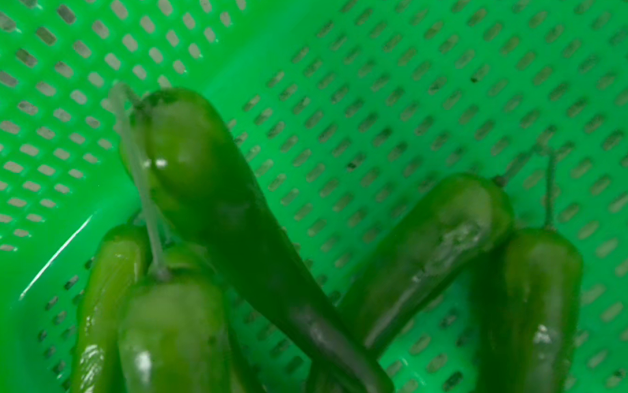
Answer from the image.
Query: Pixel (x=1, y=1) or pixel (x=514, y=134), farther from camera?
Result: Pixel (x=514, y=134).
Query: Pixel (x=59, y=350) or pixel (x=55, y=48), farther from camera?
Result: Pixel (x=59, y=350).
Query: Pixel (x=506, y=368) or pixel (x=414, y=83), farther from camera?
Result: Pixel (x=414, y=83).
